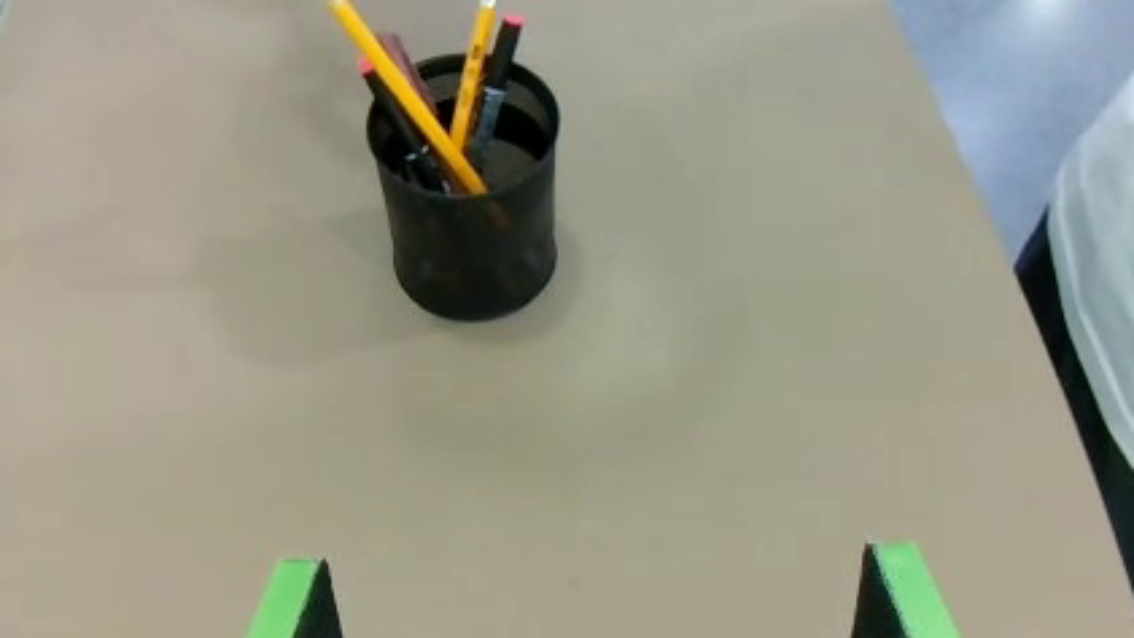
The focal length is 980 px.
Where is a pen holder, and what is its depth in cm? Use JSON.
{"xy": [478, 254], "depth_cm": 43.0}
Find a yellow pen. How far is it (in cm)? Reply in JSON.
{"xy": [464, 168], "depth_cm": 40.6}
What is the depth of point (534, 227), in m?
0.437
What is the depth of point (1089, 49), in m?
2.009
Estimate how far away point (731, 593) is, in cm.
40.5
